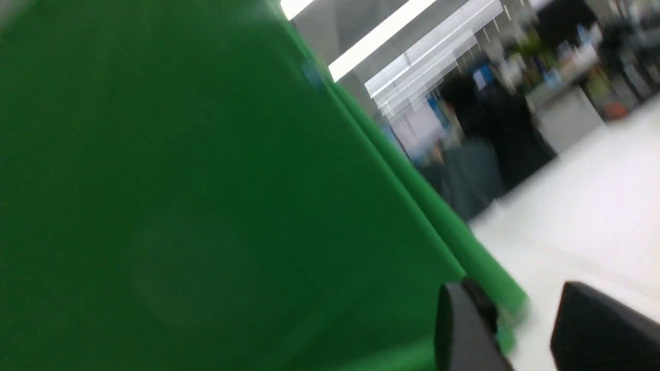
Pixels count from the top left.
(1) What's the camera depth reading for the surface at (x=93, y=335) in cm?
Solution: The surface at (x=93, y=335) is at a depth of 74.0 centimeters.
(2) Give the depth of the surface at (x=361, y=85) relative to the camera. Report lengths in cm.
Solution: The surface at (x=361, y=85) sits 475.7 centimeters from the camera.
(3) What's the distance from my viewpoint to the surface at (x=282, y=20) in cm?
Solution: Measured from the camera, the surface at (x=282, y=20) is 67.6 centimeters away.
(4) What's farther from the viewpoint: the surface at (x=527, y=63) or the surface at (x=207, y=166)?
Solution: For the surface at (x=527, y=63) versus the surface at (x=207, y=166), the deeper object is the surface at (x=527, y=63).
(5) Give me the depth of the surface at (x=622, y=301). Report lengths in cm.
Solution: From the viewpoint of this photo, the surface at (x=622, y=301) is 60.2 centimeters away.
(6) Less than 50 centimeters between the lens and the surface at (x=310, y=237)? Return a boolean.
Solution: false
